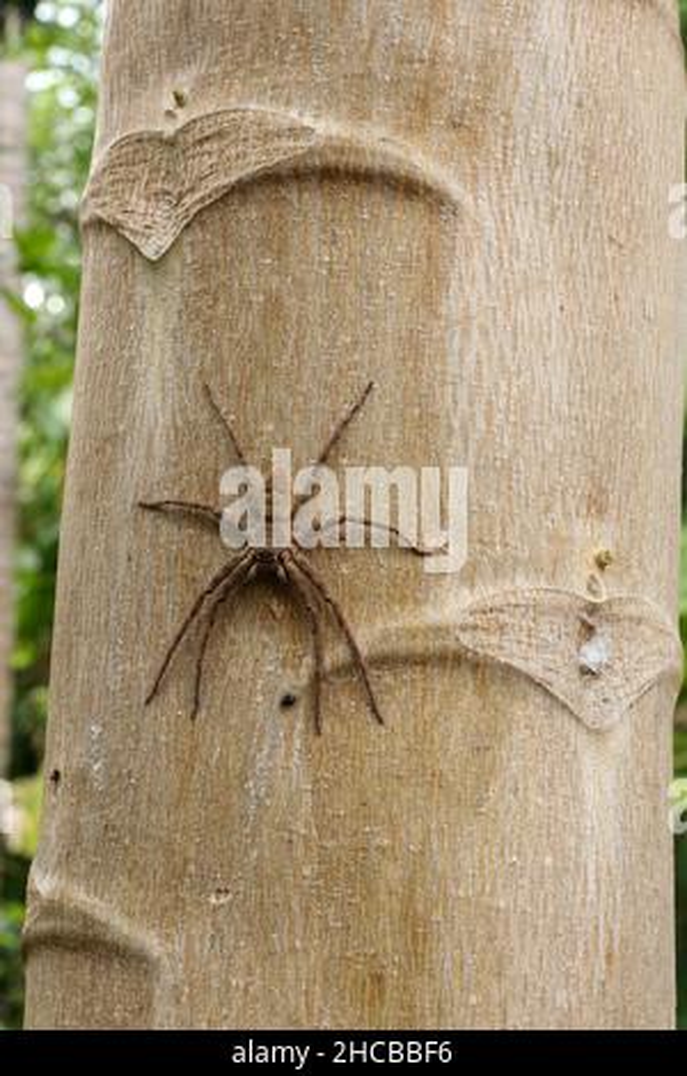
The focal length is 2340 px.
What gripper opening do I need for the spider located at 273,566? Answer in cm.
9.6 cm
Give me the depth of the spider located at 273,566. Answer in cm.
75.3 cm
